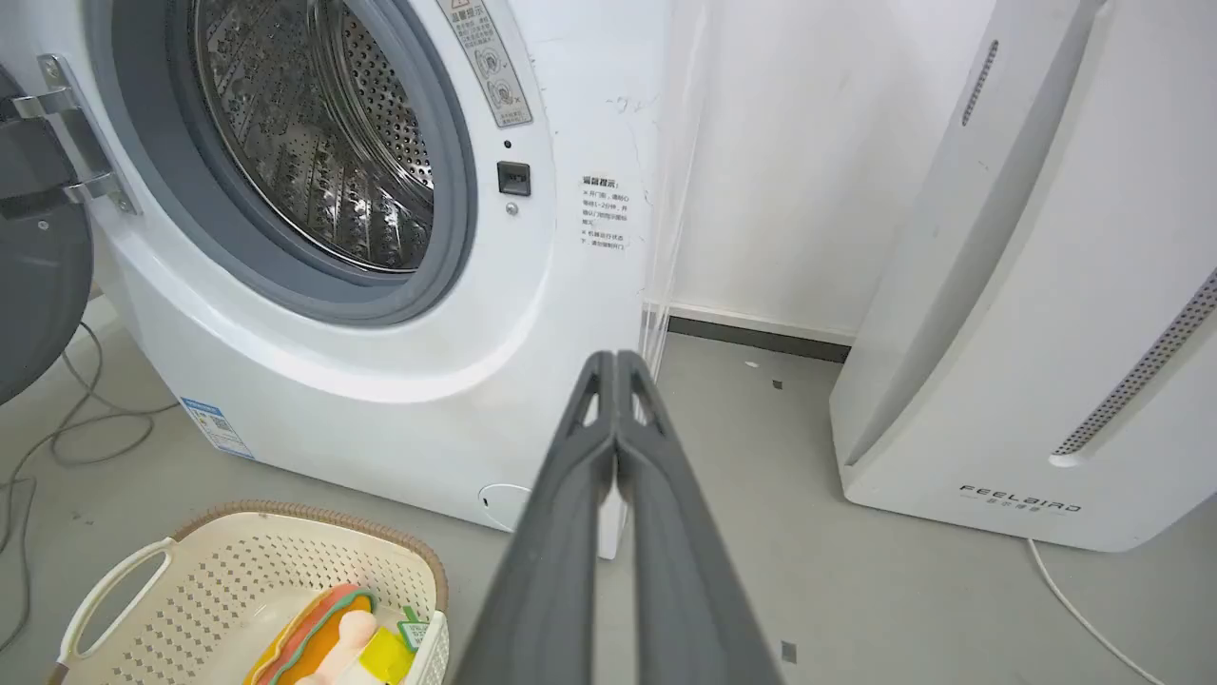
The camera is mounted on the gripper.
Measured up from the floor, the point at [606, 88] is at fifty-five centimetres.
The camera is sixty centimetres above the floor.
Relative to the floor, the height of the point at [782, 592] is zero centimetres.
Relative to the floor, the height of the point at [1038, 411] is twenty-six centimetres.
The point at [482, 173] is forty-eight centimetres above the floor.
